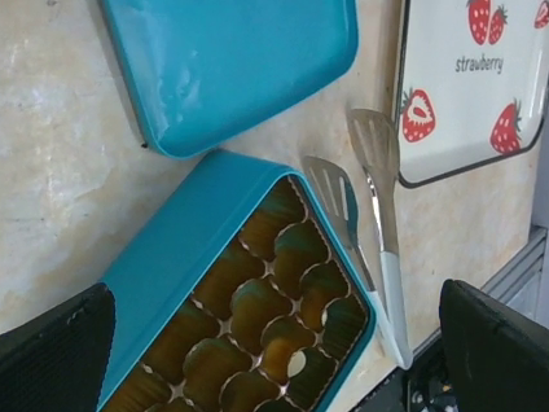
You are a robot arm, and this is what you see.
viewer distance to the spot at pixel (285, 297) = 35 centimetres.
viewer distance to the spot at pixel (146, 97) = 30 centimetres.
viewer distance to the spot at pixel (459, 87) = 55 centimetres.
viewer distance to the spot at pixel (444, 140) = 55 centimetres.
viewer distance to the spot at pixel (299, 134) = 40 centimetres.
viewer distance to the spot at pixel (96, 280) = 30 centimetres.
